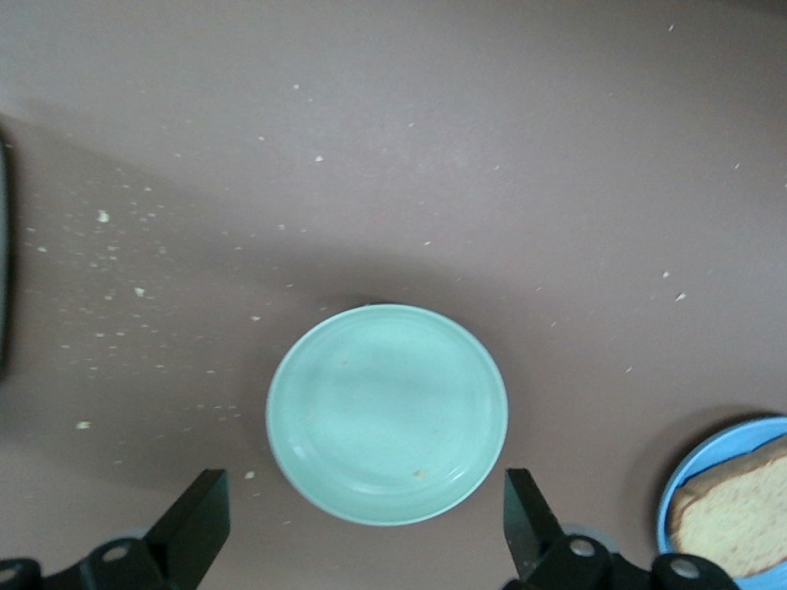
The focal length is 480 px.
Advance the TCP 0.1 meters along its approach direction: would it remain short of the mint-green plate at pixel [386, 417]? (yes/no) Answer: Yes.
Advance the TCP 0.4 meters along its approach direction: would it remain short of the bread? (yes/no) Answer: No.
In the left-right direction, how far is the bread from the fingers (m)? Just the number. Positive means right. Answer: 0.312
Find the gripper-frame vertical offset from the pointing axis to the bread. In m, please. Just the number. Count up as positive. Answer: -0.155
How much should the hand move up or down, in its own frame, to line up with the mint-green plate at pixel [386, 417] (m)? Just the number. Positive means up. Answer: -0.063
